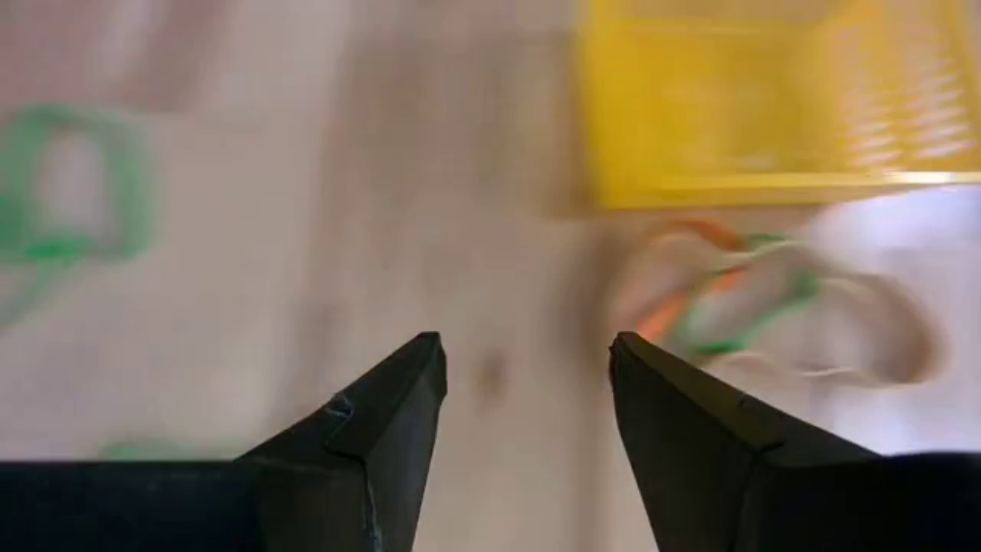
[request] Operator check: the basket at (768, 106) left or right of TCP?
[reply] Right.
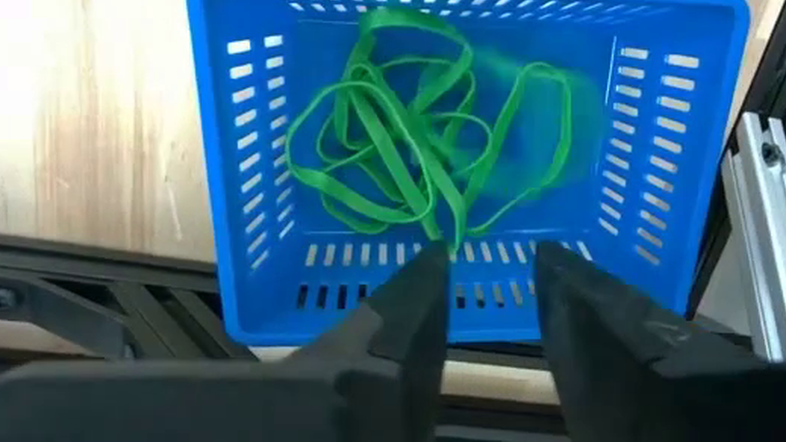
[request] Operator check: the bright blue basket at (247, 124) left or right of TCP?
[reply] Left.
